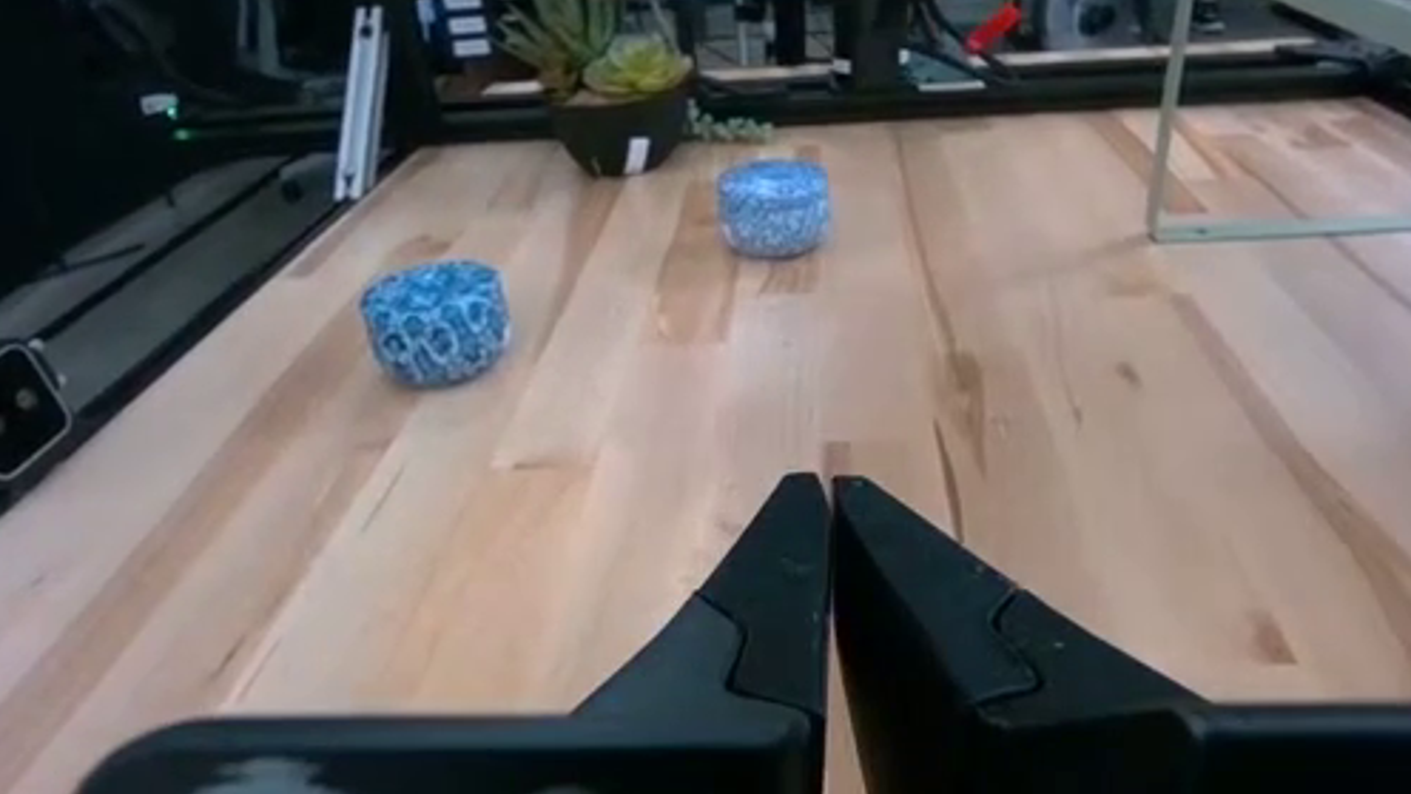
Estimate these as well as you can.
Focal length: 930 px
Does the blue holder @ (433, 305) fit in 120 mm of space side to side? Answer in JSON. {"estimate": true}
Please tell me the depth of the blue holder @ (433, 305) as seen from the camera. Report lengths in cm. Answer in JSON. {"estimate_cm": 39.8}
